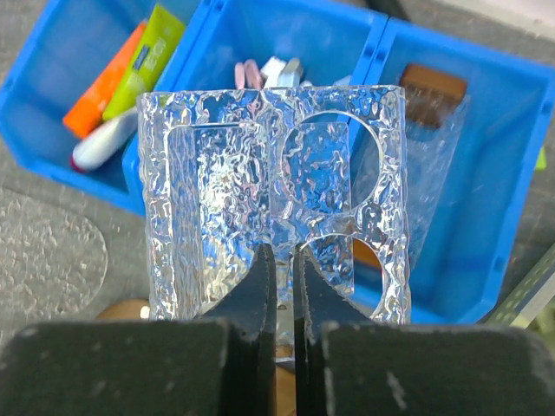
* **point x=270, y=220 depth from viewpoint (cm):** 14
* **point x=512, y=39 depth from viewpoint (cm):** 42
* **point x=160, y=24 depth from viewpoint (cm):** 42
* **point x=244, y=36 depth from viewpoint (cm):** 39
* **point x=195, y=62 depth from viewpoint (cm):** 33
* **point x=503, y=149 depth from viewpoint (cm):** 33
